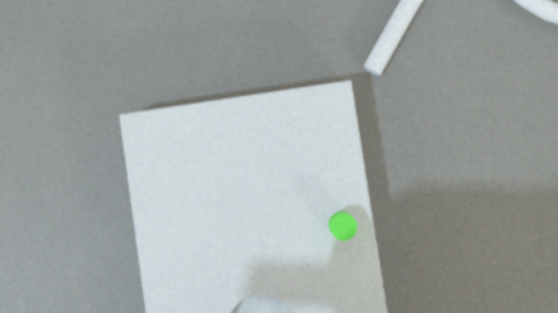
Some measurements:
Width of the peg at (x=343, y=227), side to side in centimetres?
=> 0.7
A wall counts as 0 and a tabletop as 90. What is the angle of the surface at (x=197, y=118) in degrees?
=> 90
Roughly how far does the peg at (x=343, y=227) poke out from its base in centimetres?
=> 0.6
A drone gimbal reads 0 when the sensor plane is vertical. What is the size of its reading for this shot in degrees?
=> 90
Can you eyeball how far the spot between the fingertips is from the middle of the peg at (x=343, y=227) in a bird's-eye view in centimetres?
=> 2.8
